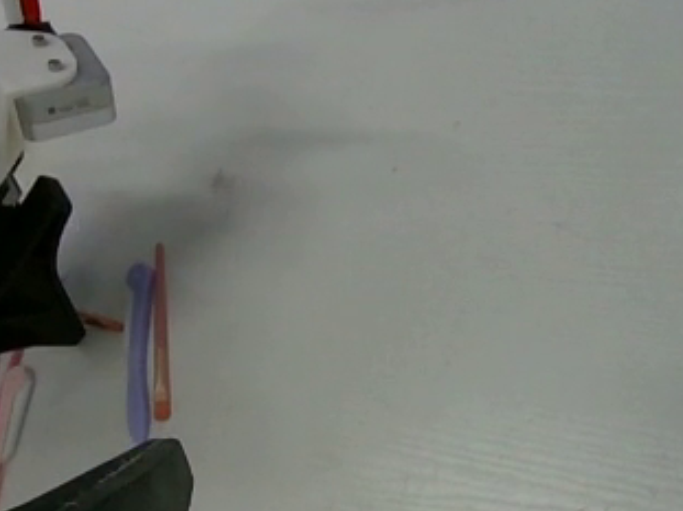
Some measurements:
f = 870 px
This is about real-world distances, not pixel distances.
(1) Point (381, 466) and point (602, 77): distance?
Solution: about 0.214 m
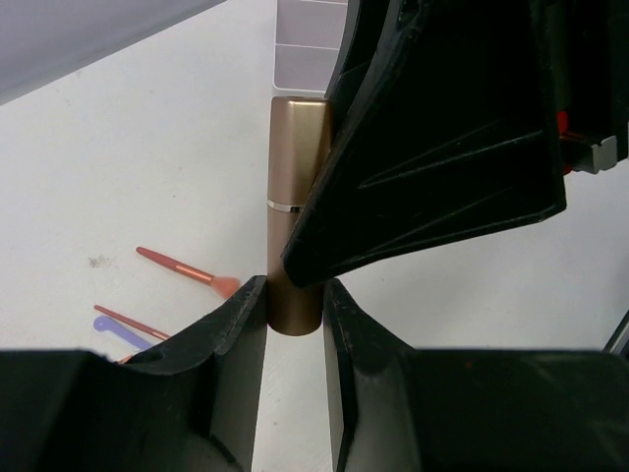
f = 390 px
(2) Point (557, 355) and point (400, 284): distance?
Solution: about 0.399 m
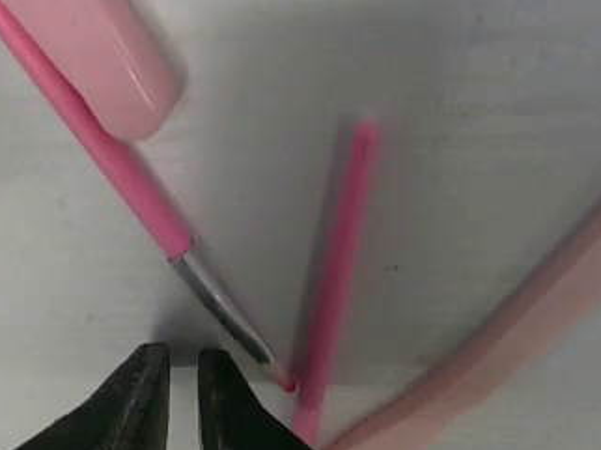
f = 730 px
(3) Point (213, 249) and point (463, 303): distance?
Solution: about 0.045 m
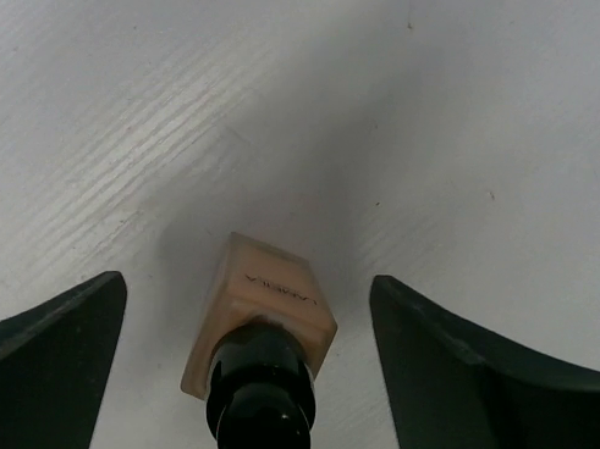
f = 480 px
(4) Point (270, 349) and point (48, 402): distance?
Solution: about 0.048 m
